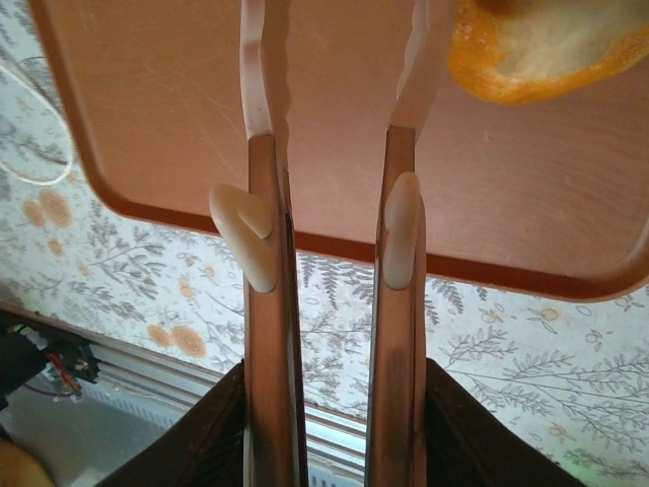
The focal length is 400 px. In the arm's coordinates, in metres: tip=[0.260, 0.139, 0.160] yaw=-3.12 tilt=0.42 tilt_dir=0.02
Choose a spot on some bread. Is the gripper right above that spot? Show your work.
Bread: at (538, 46)
Where the gripper would land: (334, 379)
Gap right in the picture ≈ 0.034 m
Gap up in the picture ≈ 0.072 m
Picture right, in the arm's axes = (cos(yaw), sin(yaw)) = (cos(-3.12), sin(-3.12)) = (-1.000, -0.022)
Picture up, in the arm's axes = (-sin(yaw), cos(yaw)) = (0.022, -1.000)
Move = gap right × picture right + gap up × picture up = 0.034 × (-1.000, -0.022) + 0.072 × (0.022, -1.000) = (-0.032, -0.073) m
New position = tip + move = (0.260, 0.139) + (-0.032, -0.073) = (0.228, 0.066) m
Length of the move = √((-0.032)² + (-0.073)²) = 0.080 m
Lined up (within 0.02 m)? 0.080 ≥ 0.02, so no
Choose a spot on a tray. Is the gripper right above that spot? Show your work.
Tray: at (341, 61)
Where the gripper would land: (334, 379)
Gap right in the picture ≈ -0.056 m
Gap up in the picture ≈ 0.066 m
Picture right, in the arm's axes = (cos(yaw), sin(yaw)) = (cos(-3.12), sin(-3.12)) = (-1.000, -0.022)
Picture up, in the arm's axes = (-sin(yaw), cos(yaw)) = (0.022, -1.000)
Move = gap right × picture right + gap up × picture up = -0.056 × (-1.000, -0.022) + 0.066 × (0.022, -1.000) = (0.057, -0.065) m
New position = tip + move = (0.260, 0.139) + (0.057, -0.065) = (0.317, 0.074) m
Length of the move = √(0.057² + (-0.065)²) = 0.086 m
Lined up (within 0.02 m)? 0.086 ≥ 0.02, so no
